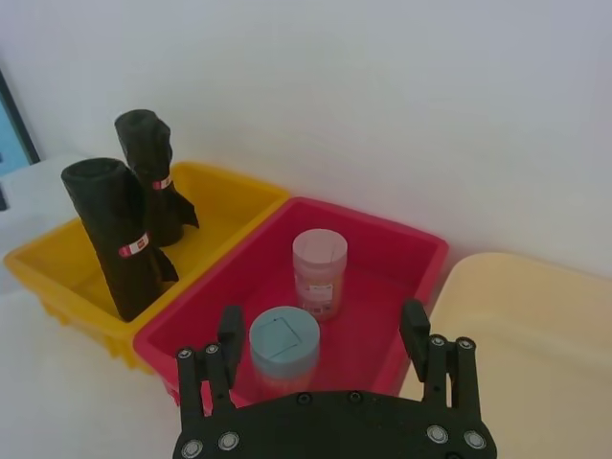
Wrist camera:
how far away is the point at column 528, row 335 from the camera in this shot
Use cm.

35.6cm

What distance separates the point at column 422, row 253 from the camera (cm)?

37.9cm

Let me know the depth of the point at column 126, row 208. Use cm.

30.0cm

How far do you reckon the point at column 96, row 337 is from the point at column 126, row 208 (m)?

0.130m

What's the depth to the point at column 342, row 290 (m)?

0.370m

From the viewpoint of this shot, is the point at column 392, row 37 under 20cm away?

no

